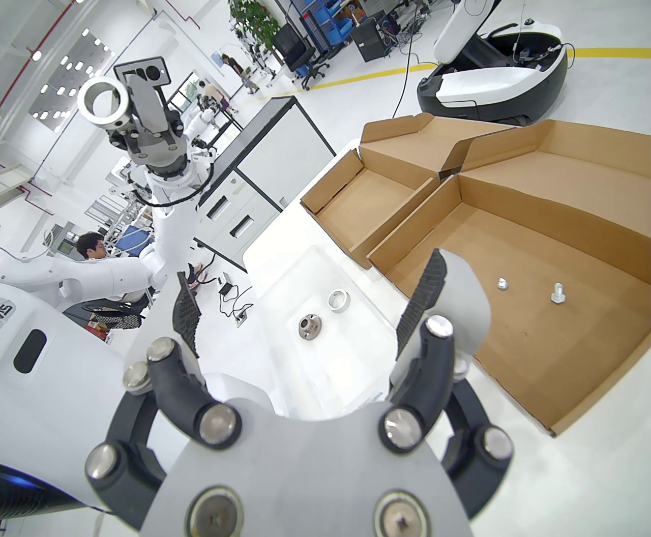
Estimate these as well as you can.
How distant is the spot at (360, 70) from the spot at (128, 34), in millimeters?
4856 mm
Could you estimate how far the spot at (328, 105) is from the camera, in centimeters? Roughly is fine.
328 cm
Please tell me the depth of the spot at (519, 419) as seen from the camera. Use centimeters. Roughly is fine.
26 cm
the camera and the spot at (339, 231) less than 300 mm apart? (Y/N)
N
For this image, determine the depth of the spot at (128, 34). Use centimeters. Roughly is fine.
443 cm
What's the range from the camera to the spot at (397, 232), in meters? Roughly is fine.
0.43 m
